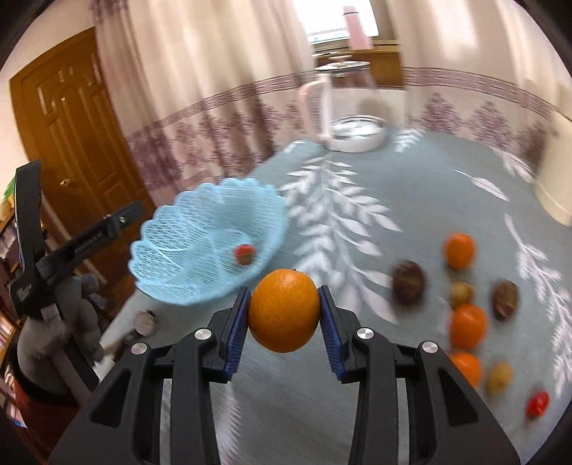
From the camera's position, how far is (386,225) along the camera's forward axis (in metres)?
0.259

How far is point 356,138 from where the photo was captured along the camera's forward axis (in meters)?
0.405

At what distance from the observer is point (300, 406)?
0.140m

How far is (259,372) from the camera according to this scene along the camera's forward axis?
6.70 inches

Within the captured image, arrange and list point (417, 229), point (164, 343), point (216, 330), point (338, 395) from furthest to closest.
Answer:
1. point (417, 229)
2. point (164, 343)
3. point (338, 395)
4. point (216, 330)

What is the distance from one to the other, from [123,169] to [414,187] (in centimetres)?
183.2

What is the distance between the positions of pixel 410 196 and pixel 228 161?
755mm

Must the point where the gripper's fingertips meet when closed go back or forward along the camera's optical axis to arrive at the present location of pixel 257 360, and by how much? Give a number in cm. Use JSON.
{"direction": "forward", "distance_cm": 5.0}

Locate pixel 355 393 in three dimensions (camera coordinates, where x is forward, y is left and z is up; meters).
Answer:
(0.138, -0.057, -0.128)

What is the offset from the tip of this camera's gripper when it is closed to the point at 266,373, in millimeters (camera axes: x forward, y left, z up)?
(39, 17, -86)

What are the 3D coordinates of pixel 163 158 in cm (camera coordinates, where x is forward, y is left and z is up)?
(123.9, 80.0, 50.9)

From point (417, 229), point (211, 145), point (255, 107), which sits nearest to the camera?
point (417, 229)

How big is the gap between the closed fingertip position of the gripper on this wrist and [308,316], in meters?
0.034

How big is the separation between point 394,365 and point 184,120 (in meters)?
1.310

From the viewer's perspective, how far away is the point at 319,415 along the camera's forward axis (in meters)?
0.131

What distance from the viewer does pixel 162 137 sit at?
116.8 centimetres

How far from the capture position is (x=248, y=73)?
0.601m

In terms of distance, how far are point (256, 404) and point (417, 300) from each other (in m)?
0.173

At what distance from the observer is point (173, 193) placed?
1379 millimetres

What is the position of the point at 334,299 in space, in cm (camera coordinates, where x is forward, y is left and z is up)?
(21.0, -5.0, -6.4)

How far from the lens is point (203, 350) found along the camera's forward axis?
0.221 ft

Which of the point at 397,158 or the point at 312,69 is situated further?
the point at 312,69

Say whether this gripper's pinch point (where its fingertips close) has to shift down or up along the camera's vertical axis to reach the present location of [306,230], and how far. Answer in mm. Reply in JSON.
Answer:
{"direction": "up", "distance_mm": 43}

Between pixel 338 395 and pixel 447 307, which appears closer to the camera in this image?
pixel 338 395

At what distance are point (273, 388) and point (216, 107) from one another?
874mm

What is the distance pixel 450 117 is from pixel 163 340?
0.742 meters

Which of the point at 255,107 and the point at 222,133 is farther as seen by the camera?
the point at 222,133
